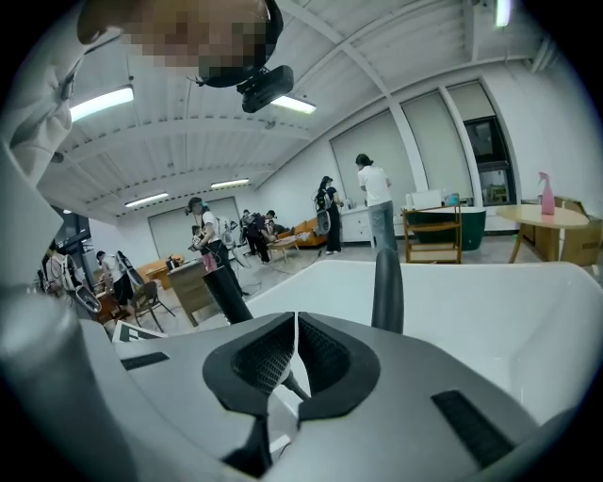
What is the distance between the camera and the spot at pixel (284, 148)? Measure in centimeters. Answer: 341.8 centimeters
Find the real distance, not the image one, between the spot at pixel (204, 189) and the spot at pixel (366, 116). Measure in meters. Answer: 4.988 meters
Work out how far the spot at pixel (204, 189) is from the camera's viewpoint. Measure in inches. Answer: 162.1 inches
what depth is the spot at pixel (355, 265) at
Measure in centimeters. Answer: 78.4 centimeters
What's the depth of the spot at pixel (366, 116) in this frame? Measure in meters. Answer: 2.128 meters
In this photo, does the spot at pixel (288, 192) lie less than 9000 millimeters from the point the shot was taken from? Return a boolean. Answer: True
